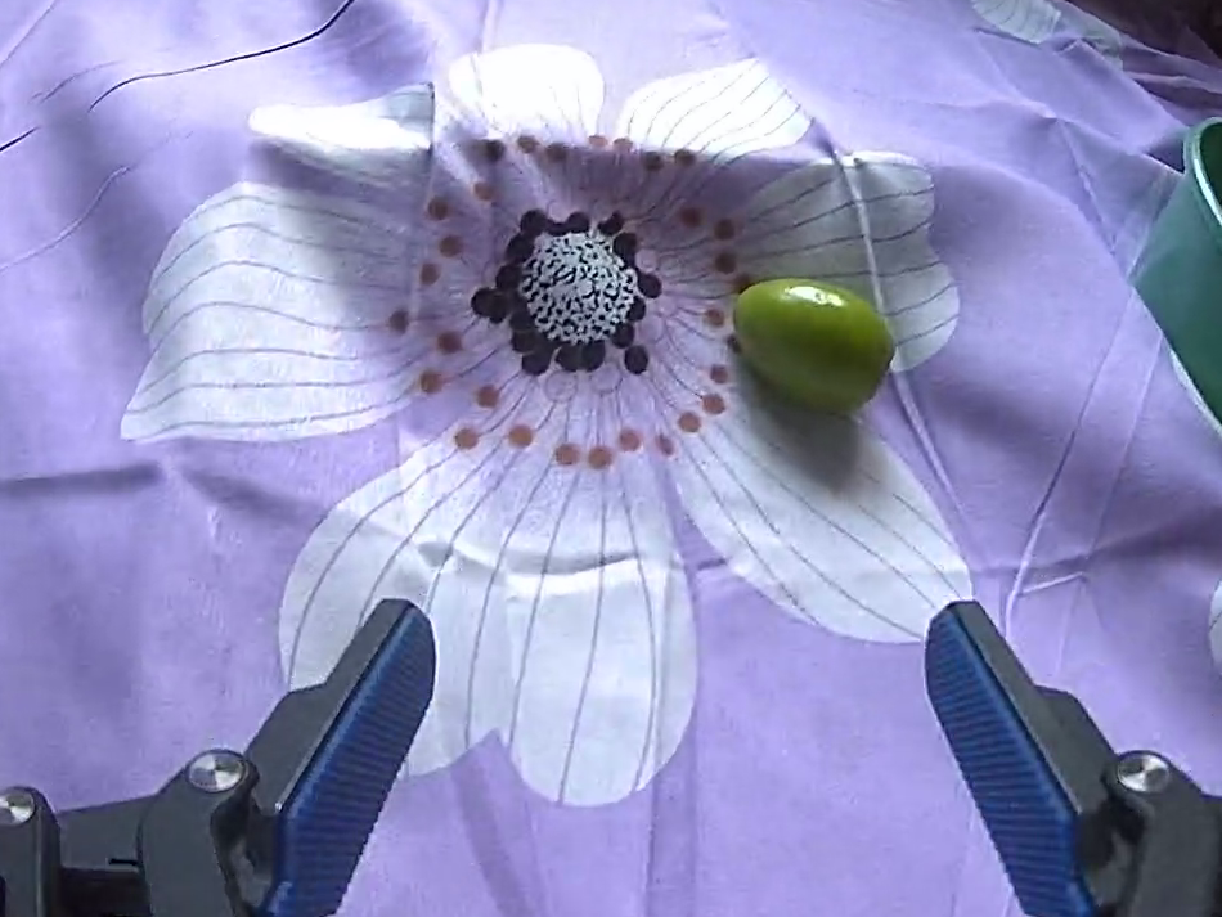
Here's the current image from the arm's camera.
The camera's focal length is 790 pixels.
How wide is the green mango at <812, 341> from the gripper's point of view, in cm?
About 4.2 cm.
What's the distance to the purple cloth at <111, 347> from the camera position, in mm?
About 156 mm.
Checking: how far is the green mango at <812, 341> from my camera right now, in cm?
About 19.7 cm.
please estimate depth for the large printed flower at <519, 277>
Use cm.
About 19.7 cm.
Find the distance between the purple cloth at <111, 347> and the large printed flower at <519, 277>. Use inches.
About 4.3 in.
